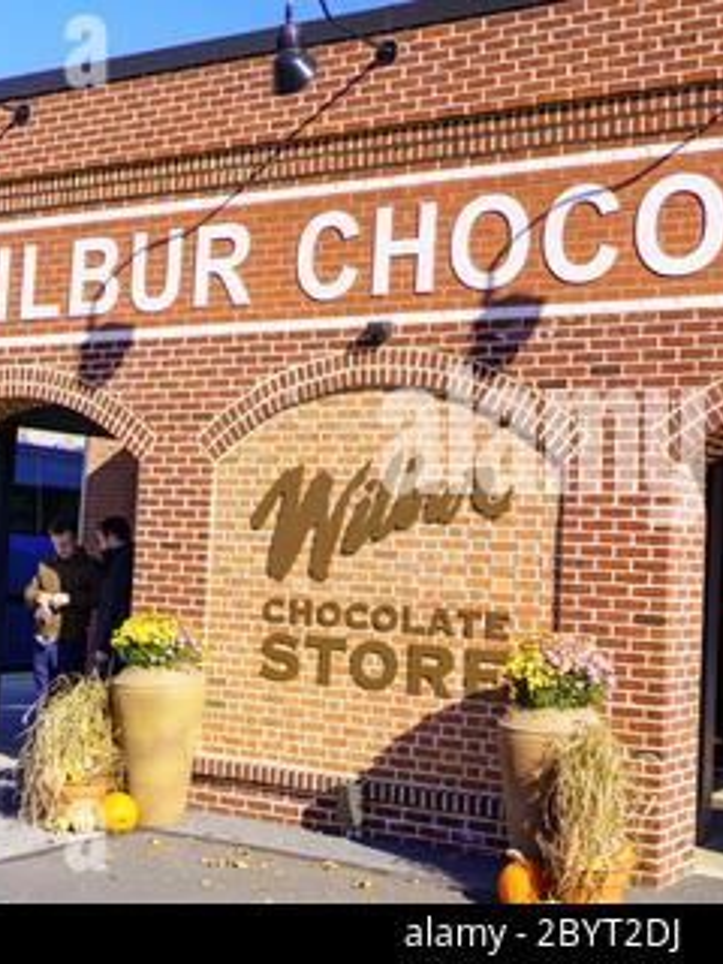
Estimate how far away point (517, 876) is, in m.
6.721
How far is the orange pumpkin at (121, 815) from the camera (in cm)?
816.4
